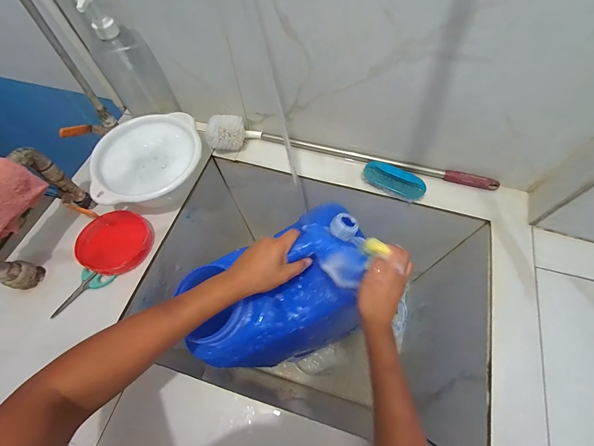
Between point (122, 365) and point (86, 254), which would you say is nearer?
point (122, 365)

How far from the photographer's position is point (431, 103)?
0.47 meters

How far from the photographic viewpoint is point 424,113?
0.49 m

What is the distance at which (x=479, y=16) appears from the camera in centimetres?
36.5

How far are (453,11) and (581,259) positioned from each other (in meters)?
0.52

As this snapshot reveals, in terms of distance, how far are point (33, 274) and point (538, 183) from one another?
923 millimetres

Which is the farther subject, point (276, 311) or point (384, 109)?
point (384, 109)

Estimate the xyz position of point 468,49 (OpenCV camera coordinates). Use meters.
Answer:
(0.233, -0.235, 0.396)

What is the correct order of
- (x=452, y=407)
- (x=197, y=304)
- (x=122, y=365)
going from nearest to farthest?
(x=122, y=365)
(x=197, y=304)
(x=452, y=407)

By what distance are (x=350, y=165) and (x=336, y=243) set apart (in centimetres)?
23.4

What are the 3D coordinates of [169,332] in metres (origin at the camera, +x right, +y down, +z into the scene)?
(-0.149, 0.129, 0.342)

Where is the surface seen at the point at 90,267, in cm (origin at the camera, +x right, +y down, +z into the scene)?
(-36.4, 7.9, 51.4)

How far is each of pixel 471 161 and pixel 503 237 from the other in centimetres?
15.0

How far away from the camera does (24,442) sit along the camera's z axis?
9.31 inches

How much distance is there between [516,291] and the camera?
48.5 cm

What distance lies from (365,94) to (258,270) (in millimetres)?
347

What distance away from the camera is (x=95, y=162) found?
545 millimetres

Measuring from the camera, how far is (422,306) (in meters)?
0.83

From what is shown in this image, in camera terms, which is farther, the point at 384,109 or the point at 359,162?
the point at 359,162

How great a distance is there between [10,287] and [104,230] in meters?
0.16

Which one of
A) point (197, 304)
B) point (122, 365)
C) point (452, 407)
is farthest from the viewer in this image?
point (452, 407)

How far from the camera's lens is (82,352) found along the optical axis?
307 mm

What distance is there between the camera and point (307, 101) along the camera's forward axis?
1.787 ft
